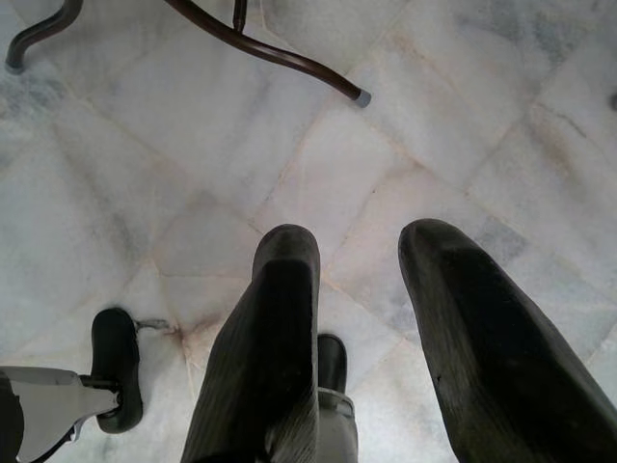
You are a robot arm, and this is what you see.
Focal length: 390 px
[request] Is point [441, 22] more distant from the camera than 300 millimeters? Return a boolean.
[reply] true
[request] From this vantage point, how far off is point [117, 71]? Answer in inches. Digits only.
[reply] 25.8
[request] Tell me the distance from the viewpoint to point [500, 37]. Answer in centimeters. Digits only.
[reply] 65.3
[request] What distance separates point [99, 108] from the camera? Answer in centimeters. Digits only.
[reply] 65.3
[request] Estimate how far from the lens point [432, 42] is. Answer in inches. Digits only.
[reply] 25.8
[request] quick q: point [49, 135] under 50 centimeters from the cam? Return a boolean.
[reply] false
